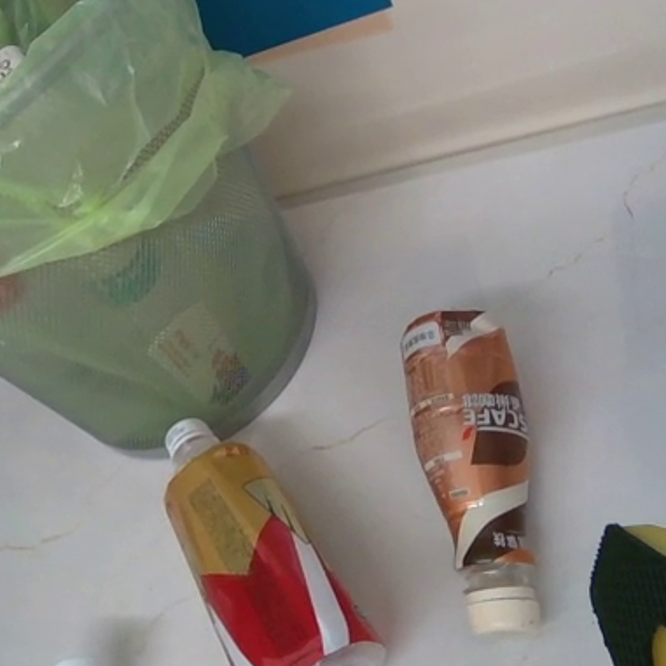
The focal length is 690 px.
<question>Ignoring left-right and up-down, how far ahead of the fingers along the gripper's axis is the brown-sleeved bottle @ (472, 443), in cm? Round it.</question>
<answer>The brown-sleeved bottle @ (472, 443): 21 centimetres.</answer>
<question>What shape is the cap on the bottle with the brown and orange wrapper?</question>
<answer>The cap is a short cylinder.</answer>
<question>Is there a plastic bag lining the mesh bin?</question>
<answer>Yes, a plastic bag lines the mesh bin.</answer>
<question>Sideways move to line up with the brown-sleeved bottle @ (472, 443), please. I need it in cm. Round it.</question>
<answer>Looks like 11 centimetres right.</answer>
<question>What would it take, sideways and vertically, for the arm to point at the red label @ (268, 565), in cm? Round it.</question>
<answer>1 centimetre right and 19 centimetres down, then it's aligned.</answer>
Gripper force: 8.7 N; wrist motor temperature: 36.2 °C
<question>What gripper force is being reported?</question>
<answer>8.7 N</answer>
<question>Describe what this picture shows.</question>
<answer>Two bottles with colourful labels lie on a pale, veined surface beside a mesh bin lined with a translucent green bag, with a dark green and yellow object at the right edge.</answer>
